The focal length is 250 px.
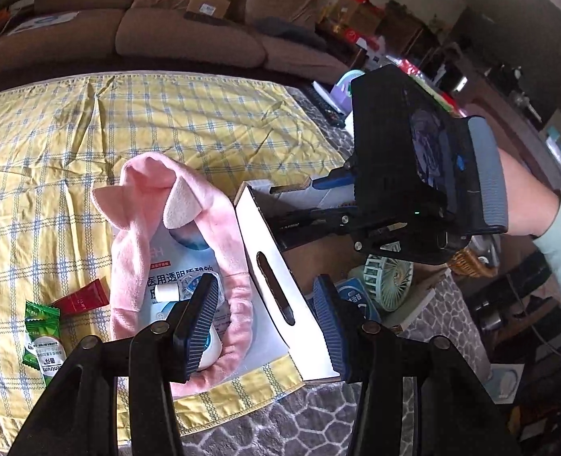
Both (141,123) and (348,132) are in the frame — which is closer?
(141,123)

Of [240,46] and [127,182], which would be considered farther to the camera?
[240,46]

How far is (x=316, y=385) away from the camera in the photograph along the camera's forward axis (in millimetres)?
194

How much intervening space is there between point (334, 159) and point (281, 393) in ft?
1.210

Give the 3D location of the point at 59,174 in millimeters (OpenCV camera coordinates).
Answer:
(-233, -55, 179)

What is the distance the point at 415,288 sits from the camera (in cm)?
31.6

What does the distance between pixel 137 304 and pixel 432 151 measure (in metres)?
0.213

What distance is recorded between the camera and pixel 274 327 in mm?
208

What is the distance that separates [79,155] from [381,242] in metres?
0.322

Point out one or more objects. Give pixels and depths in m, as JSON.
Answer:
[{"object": "pale green fan", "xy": [387, 280], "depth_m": 0.244}, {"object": "brown sofa", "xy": [187, 35], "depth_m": 0.656}, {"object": "blue-white pack", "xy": [179, 272], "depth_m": 0.197}, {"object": "cardboard box", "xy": [309, 345], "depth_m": 0.172}, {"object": "red tube", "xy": [80, 298], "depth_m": 0.136}, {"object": "yellow checked cloth", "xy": [66, 140], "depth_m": 0.196}]

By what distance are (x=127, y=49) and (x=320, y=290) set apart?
0.958 metres

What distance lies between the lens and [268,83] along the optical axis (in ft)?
1.680

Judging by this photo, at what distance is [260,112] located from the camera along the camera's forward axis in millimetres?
417

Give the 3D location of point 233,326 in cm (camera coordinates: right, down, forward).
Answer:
(-3.6, 7.7, 18.0)

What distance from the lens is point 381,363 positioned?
0.202 feet

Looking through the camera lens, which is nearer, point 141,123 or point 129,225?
point 129,225

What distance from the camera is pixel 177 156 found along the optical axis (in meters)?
0.273

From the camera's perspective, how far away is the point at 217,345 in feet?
0.536
